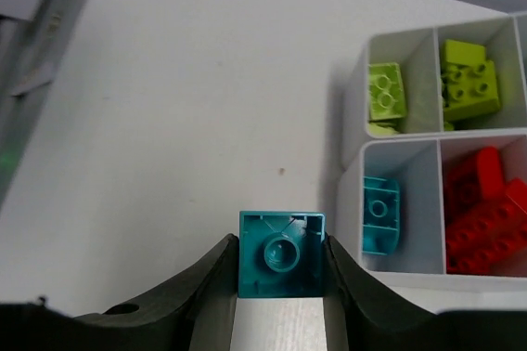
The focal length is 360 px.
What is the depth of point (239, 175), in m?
0.314
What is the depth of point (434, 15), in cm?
40.3
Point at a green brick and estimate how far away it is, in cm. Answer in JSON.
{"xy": [386, 88], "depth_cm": 30.7}
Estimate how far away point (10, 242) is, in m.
0.270
